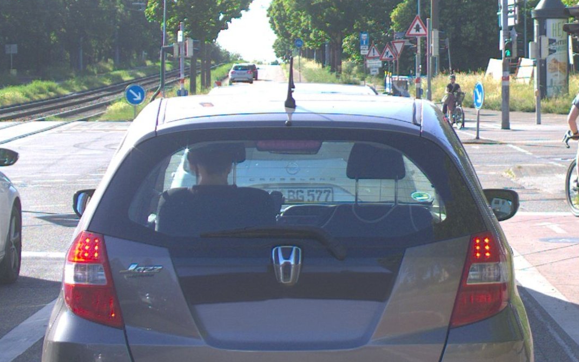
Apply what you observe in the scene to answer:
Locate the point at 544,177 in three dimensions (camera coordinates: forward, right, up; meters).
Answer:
(30.99, 4.28, 0.06)

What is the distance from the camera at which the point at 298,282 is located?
5.93m

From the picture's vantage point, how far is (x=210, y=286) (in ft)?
19.6

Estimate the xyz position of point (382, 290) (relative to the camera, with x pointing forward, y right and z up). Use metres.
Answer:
(5.99, 0.30, -0.35)

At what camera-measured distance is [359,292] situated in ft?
19.5

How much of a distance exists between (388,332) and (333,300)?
20 centimetres

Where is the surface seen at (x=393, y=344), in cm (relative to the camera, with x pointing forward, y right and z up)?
(592, 33, -52)

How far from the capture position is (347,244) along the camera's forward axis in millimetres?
7428

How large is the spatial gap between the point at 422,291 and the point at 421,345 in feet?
0.57

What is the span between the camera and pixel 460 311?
591cm

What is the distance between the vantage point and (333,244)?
744cm

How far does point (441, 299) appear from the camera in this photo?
5.91m

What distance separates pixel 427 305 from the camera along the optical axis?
5.93 metres

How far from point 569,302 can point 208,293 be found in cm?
825

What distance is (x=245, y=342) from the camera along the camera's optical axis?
5963 mm

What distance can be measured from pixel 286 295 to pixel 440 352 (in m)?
0.54
